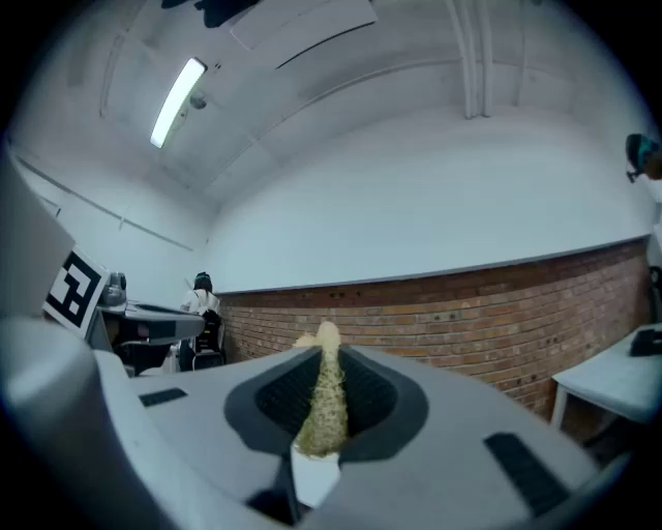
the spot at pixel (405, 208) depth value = 83.8 cm.
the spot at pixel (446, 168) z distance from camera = 77.1 cm.
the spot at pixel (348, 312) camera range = 96.9 cm.
